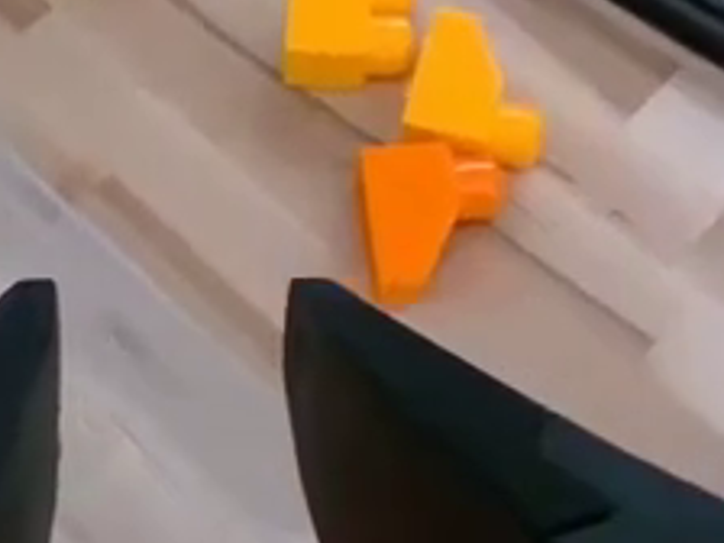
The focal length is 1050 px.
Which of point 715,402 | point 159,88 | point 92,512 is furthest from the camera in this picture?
point 159,88

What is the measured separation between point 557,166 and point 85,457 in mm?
241

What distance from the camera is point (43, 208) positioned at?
18.71 inches

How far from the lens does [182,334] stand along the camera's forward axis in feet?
1.492

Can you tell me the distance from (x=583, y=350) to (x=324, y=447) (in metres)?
0.376

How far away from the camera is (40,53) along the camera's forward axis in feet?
1.672

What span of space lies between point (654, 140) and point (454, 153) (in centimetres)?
9.3

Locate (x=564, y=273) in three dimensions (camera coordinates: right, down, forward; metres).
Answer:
(0.081, -0.001, 0.476)

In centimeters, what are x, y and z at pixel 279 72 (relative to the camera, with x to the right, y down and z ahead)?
(-4.0, -9.6, 51.0)

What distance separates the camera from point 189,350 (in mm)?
452

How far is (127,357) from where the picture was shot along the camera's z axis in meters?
0.449

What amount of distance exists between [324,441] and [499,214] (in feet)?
1.292

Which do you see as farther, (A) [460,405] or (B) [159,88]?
(B) [159,88]

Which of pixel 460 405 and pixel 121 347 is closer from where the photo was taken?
pixel 460 405

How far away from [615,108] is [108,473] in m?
0.277

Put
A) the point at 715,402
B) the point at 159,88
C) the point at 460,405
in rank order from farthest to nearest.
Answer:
1. the point at 159,88
2. the point at 715,402
3. the point at 460,405

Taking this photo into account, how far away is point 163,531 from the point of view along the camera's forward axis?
422mm

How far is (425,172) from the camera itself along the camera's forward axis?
1.498ft

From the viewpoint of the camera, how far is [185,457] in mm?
435

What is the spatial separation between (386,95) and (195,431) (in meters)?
0.181

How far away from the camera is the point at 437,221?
448 mm

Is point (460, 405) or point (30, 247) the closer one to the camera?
point (460, 405)

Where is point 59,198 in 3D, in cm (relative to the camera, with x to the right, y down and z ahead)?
(-14.0, -3.3, 47.8)
